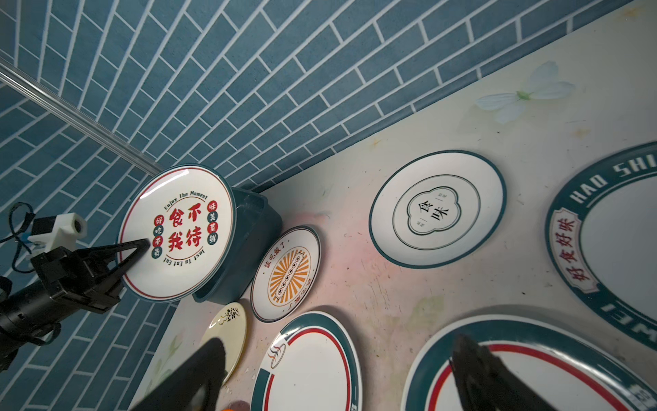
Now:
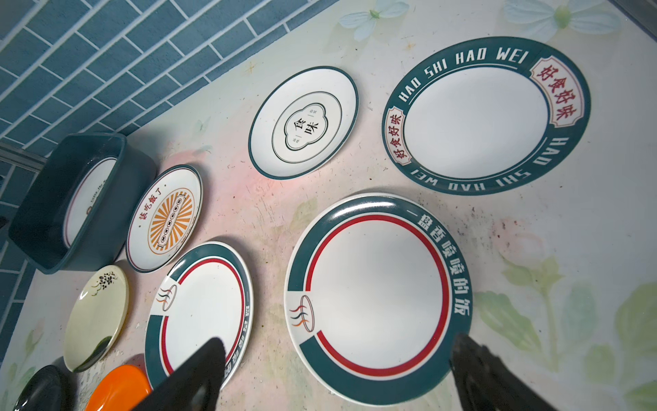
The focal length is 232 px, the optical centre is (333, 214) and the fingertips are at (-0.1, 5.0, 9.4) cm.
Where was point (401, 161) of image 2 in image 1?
[582, 286]
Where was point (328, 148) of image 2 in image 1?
[462, 241]
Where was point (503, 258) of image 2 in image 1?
out of view
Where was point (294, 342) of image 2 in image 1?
out of view
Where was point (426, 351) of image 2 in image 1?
out of view
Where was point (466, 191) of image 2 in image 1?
out of view
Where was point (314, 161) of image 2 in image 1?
[443, 253]
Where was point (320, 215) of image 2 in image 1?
[453, 326]
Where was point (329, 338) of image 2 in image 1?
out of view
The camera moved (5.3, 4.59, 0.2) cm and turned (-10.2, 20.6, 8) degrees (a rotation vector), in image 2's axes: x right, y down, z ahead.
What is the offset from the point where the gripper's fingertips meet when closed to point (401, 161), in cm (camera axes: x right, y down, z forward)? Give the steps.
Match in image 1: (582, 286)
Lens distortion: small, but non-square pixels can throw off triangulation
Depth by eye ≈ 25.7 cm
Right of the camera ≈ 7.6 cm
Down from the camera ≈ -5.5 cm
From the fingertips = (right, down, depth) - fingertips = (7.6, -5.5, 25.7) - (-0.1, 5.0, 9.4) = (7.7, -10.5, 16.3) cm
Between the fingers? no
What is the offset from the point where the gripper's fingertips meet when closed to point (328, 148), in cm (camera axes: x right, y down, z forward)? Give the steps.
Match in image 1: (462, 241)
Lens distortion: small, but non-square pixels can throw off triangulation
Depth by eye ≈ 31.4 cm
Right of the camera ≈ -0.7 cm
Down from the camera ≈ -8.4 cm
From the fingertips = (right, down, depth) - fingertips = (-0.7, -8.4, 31.4) - (-0.1, 5.0, 9.4) = (-0.6, -13.4, 22.0) cm
Between the fingers? no
